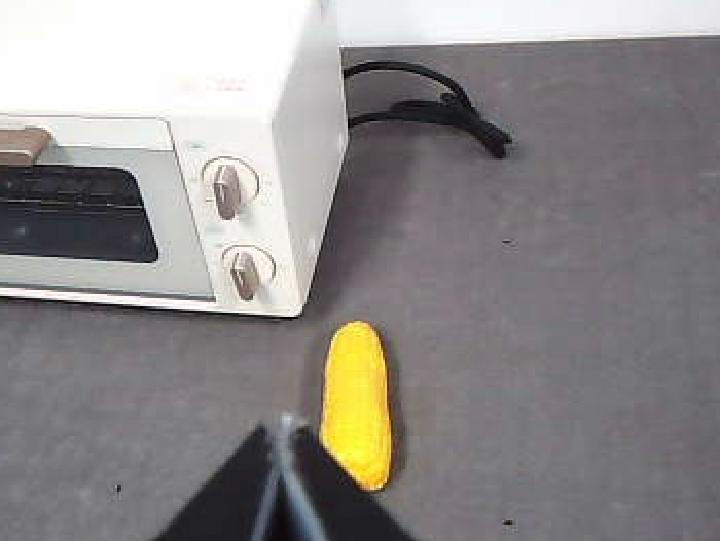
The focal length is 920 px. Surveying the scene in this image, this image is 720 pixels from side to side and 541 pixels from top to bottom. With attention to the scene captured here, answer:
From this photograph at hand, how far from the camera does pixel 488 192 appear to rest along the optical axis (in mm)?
779

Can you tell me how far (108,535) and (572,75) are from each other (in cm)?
59.2

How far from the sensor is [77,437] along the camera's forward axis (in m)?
0.626

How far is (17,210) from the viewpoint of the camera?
0.625 m

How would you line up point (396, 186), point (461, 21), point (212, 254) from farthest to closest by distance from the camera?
point (461, 21) > point (396, 186) > point (212, 254)

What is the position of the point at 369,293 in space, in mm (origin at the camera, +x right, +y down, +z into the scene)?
(7, 17, 707)

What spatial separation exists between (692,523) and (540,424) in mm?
105

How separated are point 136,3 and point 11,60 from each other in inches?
3.79

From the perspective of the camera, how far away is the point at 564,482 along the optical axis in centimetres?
58.6

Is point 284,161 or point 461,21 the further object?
point 461,21

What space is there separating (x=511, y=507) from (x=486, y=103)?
1.368 feet

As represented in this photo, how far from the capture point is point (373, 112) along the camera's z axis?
34.30 inches

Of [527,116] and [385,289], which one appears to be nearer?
[385,289]

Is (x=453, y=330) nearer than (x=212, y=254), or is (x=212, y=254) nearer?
(x=212, y=254)

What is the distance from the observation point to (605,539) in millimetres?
559

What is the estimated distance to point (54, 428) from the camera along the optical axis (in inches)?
24.85

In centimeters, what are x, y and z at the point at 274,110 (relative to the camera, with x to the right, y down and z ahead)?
(-5.0, -9.5, 54.3)

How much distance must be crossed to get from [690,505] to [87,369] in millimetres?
412

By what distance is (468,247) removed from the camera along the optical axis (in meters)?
0.735

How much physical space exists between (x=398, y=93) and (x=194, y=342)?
0.344 metres

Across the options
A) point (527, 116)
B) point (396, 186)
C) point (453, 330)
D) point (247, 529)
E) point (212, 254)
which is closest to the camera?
point (247, 529)

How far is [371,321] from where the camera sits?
68.6 centimetres

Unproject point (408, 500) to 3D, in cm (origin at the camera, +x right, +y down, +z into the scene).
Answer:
(3.0, 14.3, 58.1)
